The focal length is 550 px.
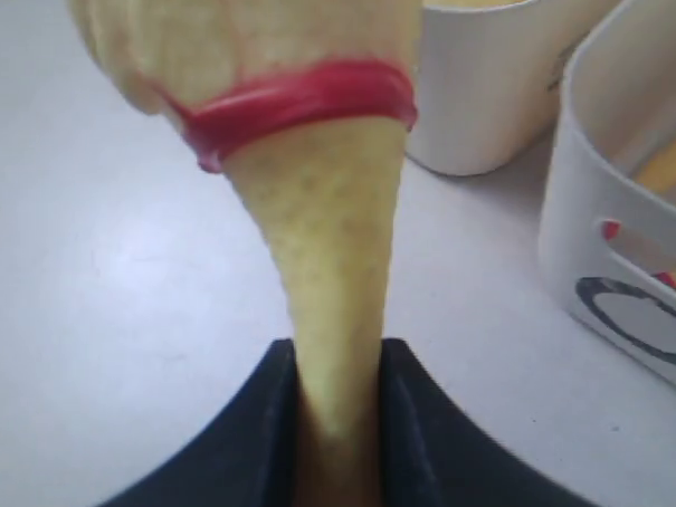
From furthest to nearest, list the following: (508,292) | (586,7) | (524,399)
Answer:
(508,292), (524,399), (586,7)

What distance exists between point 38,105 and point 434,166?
0.343 metres

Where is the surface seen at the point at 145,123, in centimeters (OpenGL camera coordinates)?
(-15.5, 10.5, -44.3)

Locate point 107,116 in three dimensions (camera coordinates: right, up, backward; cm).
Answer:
(-18.9, 11.3, -45.2)

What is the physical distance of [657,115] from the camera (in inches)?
13.39

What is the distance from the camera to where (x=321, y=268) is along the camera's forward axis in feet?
0.336

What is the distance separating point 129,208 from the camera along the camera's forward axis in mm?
407

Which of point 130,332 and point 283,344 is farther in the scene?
point 130,332

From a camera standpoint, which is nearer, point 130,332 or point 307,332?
point 307,332

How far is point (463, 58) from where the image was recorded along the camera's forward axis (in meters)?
0.271

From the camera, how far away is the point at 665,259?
0.312 m

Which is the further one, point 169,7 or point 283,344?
point 283,344

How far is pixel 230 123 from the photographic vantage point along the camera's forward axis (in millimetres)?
97

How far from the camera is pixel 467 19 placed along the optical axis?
0.817ft

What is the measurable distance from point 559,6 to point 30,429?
374 mm

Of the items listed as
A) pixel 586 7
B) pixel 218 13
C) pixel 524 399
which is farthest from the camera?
pixel 524 399

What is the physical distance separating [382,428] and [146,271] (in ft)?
1.076

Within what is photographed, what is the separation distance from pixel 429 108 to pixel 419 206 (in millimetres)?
72

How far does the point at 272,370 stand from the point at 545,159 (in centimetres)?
31.9

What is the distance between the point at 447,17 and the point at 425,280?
0.156 metres

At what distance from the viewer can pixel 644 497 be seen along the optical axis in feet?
0.894

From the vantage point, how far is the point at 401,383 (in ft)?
0.314

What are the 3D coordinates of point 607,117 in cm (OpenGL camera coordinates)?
(14.0, 7.1, -28.6)
